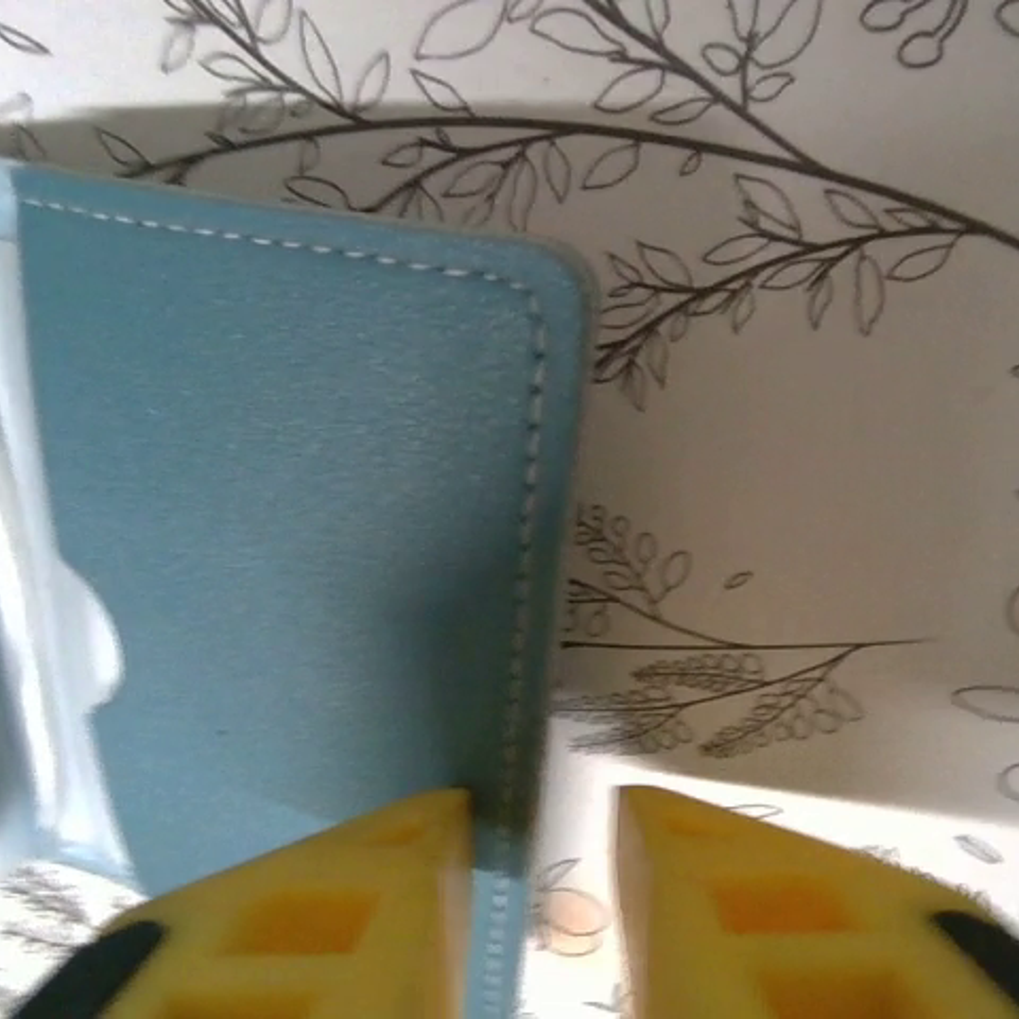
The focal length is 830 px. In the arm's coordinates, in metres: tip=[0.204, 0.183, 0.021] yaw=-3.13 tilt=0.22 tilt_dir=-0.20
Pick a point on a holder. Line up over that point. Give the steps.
Holder: at (272, 531)
Going straight down, the gripper lands at: (551, 794)
Error right in the image ~ -0.031 m
Error up in the image ~ 0.031 m
Image right, in the arm's axes = (cos(yaw), sin(yaw)) = (cos(-3.13), sin(-3.13)) = (-1.000, -0.012)
Image up, in the arm's axes = (-sin(yaw), cos(yaw)) = (0.012, -1.000)
Move = error right * image right + error up * image up = -0.031 * (-1.000, -0.012) + 0.031 * (0.012, -1.000) = (0.031, -0.031) m
Target = tip + move = (0.204, 0.183) + (0.031, -0.031) = (0.235, 0.152) m
Distance to move = sqrt(0.031**2 + (-0.031)**2) = 0.044 m
Lined up before the move (within 0.02 m)? 0.044 >= 0.02, so no
